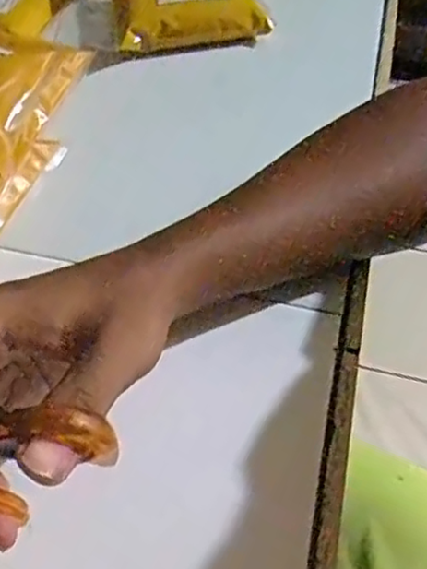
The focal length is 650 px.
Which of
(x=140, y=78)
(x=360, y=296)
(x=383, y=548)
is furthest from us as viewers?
(x=140, y=78)

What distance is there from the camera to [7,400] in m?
0.28

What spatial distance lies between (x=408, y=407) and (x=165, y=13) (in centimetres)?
82.3

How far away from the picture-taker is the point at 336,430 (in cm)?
32.2

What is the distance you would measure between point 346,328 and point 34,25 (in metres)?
0.34

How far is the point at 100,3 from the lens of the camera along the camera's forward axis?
517mm

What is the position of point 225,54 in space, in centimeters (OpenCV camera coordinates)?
(1.0, -18.6, 51.4)

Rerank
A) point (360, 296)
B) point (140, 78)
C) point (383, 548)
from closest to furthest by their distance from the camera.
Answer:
point (360, 296) → point (383, 548) → point (140, 78)

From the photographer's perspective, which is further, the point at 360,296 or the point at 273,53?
the point at 273,53

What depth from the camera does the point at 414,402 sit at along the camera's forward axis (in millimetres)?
1114

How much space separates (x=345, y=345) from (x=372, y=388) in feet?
2.69

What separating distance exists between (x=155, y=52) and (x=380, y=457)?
35.8 centimetres

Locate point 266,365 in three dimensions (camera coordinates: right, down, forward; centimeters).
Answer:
(3.8, 5.9, 48.7)

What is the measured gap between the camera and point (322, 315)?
35.9 cm

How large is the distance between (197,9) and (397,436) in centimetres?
83.3

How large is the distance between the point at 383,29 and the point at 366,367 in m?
0.74

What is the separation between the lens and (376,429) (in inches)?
44.04

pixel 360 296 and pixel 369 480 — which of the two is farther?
pixel 369 480

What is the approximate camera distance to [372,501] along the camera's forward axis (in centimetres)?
48.2

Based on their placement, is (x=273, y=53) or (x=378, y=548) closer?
(x=378, y=548)

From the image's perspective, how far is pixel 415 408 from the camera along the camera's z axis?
43.76 inches

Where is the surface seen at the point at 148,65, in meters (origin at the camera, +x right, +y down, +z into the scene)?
(-0.052, -0.177, 0.510)

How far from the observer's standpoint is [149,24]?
1.592ft
